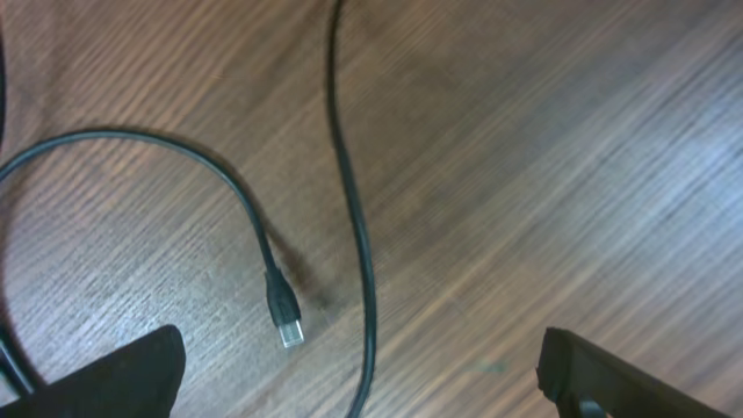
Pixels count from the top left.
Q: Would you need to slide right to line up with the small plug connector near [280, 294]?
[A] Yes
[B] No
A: B
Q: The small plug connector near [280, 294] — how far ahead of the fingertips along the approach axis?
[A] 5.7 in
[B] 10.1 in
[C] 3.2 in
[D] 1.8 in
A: D
